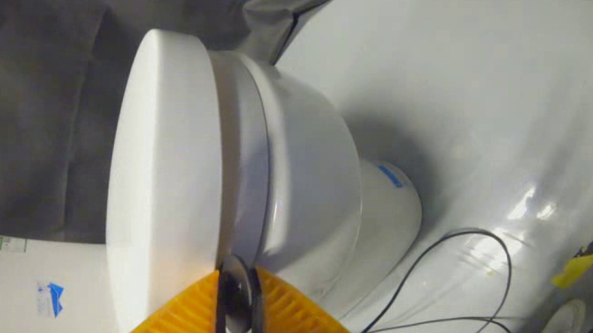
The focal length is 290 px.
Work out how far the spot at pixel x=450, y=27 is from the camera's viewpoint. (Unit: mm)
477 millimetres.
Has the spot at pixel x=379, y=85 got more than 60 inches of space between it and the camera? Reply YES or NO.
NO.
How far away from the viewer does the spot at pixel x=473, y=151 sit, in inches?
16.6 inches.
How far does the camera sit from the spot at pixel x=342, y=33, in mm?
767 millimetres.
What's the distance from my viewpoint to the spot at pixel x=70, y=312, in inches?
12.2 inches.
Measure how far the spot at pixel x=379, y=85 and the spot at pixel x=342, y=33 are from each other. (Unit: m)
0.278 metres.
